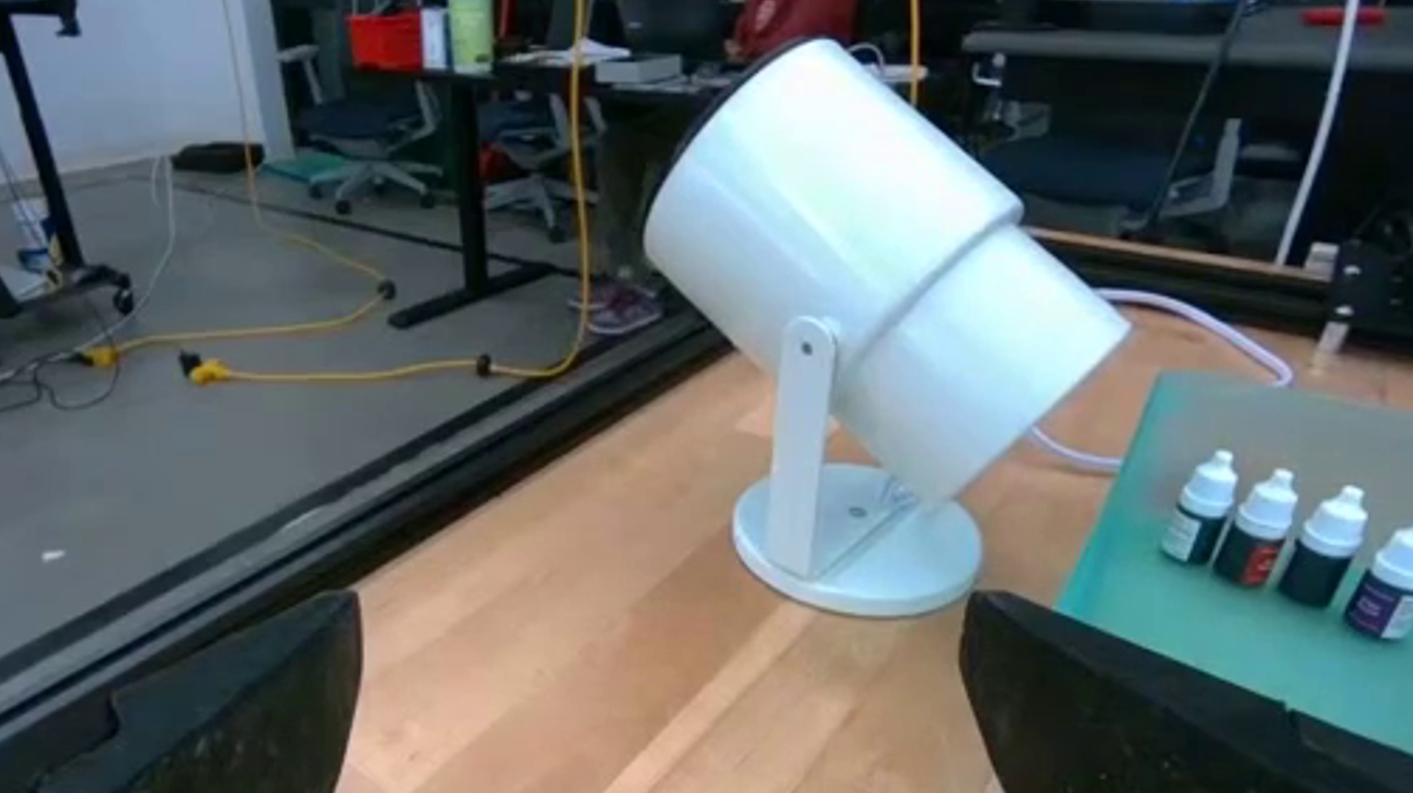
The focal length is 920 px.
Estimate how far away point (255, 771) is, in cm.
8.0
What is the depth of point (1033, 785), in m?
0.092
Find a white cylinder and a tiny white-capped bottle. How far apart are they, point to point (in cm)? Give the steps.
White cylinder: pixel (824, 215), depth: about 30.2 cm
Tiny white-capped bottle: pixel (1202, 512), depth: about 37.8 cm
Gap across the image: about 20.5 cm
Depth gap = 37.8 - 30.2 = 7.6 cm
Total distance = sqrt(gap across the image^2 + depth gap^2) = sqrt(20.5^2 + 7.6^2) = 21.9 cm
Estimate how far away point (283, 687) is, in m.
0.085
